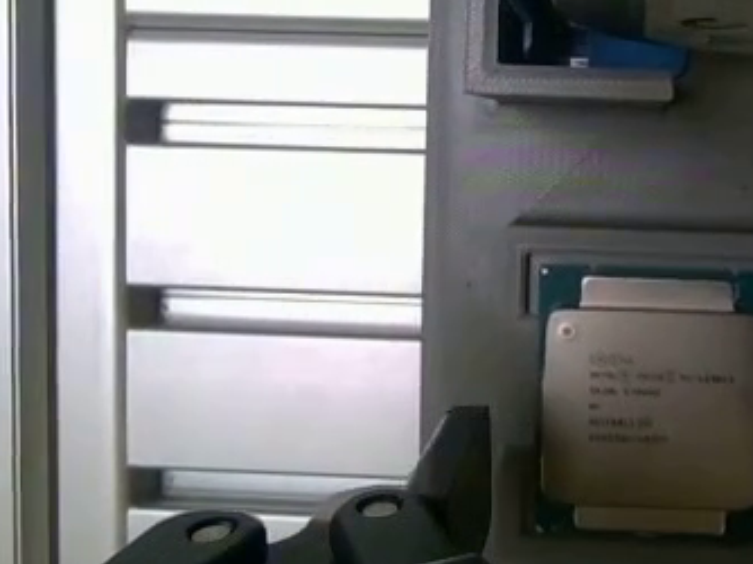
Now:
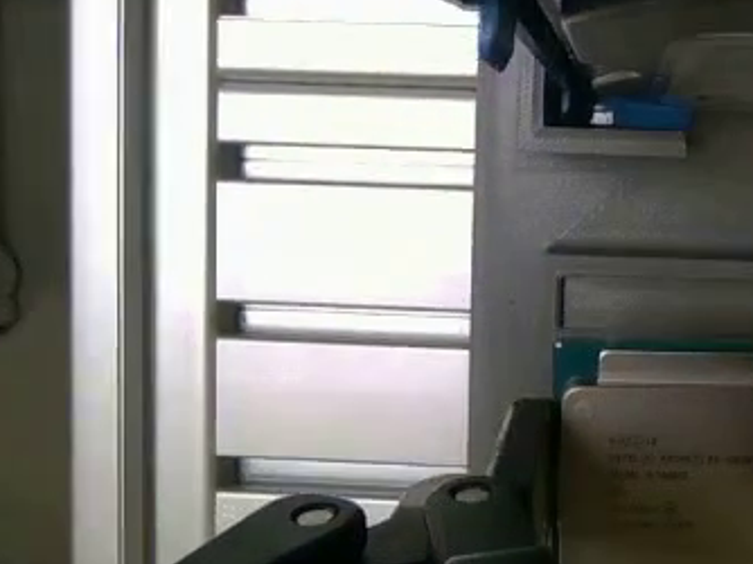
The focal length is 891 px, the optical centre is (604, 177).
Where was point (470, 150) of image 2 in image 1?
[421, 106]
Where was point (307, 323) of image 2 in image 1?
[234, 312]
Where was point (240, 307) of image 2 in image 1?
[160, 294]
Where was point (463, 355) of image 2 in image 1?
[413, 346]
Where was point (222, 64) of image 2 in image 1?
[130, 7]
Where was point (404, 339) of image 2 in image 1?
[347, 330]
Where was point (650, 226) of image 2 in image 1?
[633, 193]
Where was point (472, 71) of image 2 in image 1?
[422, 13]
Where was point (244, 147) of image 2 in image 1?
[163, 107]
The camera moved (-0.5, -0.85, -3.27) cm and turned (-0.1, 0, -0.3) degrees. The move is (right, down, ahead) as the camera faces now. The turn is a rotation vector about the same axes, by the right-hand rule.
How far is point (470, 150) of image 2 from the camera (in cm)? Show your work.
Same point in image 1: (421, 106)
Lens distortion: small
Without the rotation = (421, 106) rotated by (0.1, 0, 0.3) degrees = (421, 103)
Shift in x = 421 - 470 = -49 px
Pixels from centre = 421 - 604 = -183 px
Depth = (focal length × move right - pixels from centre × move ahead) / shift = (891 × (-0.5) - (-183) × (-3.27)) / (-49) = (-445.5 - 598.41) / (-49) = -1043.91 / (-49) = 21.3 cm
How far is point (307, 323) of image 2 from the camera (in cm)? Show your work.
Same point in image 1: (234, 312)
Lens distortion: small
Without the rotation = (234, 312) rotated by (0.1, 0, 0.3) degrees = (233, 308)
Shift in x = 233 - 307 = -74 px
Pixels from centre = 233 - 604 = -371 px
Depth = (focal length × move right - pixels from centre × move ahead) / shift = (891 × (-0.5) - (-371) × (-3.27)) / (-74) = (-445.5 - 1213.17) / (-74) = -1658.67 / (-74) = 22.4 cm
